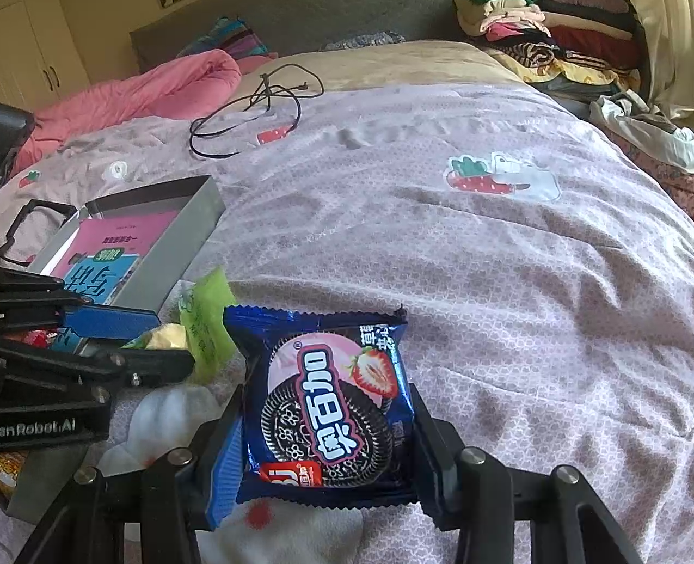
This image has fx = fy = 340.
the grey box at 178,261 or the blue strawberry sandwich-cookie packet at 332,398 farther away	the grey box
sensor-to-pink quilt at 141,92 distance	27 inches
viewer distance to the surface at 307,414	4 inches
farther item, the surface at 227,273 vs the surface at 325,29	the surface at 325,29
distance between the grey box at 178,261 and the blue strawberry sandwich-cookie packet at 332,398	7 inches
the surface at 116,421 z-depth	6 inches
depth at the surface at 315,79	30 inches
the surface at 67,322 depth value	5 inches
